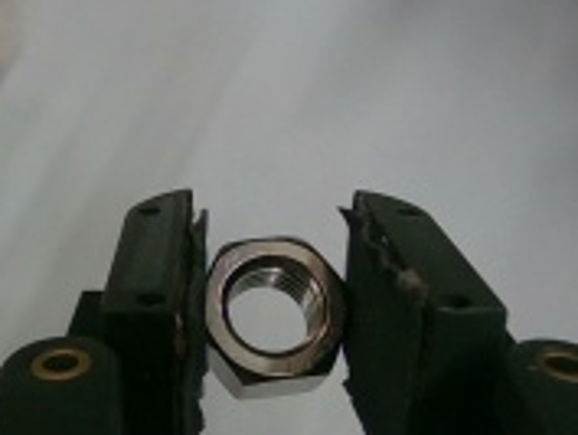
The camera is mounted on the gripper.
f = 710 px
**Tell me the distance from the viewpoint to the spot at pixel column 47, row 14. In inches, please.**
8.8 inches

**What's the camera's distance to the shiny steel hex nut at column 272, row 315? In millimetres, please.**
186 millimetres

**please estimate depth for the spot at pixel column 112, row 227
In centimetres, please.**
19.1 centimetres

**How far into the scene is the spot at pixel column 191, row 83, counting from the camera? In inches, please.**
8.6 inches

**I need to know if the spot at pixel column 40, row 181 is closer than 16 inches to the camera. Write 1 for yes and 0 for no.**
1

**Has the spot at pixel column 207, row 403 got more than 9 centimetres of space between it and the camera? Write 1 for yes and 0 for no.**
1

